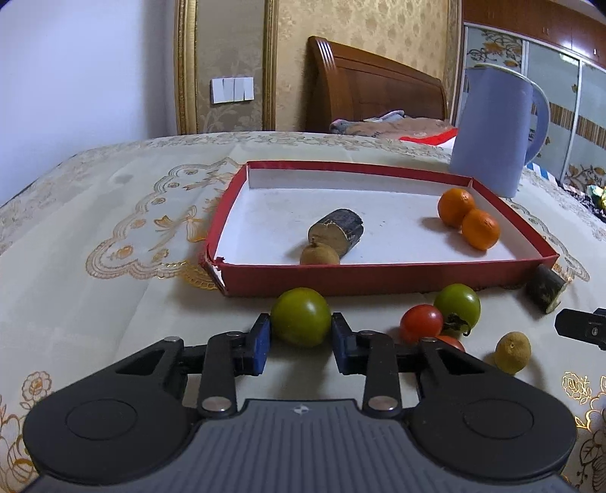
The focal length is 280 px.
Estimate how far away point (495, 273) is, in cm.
19.4
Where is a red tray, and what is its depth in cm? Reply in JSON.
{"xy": [270, 204], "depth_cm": 30.7}
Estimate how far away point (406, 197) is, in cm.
34.5
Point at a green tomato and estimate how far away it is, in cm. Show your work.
Pixel: (299, 317)
Edges: (275, 303), (328, 330)
Apparent size = √((328 - 275)² + (330 - 303)²) = 59 px
Physical size ≈ 3.2 cm
Distance = focal length × physical size / apparent size = 280 × 3.2 / 59 = 15.2 cm
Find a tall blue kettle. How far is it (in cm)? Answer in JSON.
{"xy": [491, 151], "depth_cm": 38.9}
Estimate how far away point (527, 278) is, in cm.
20.6
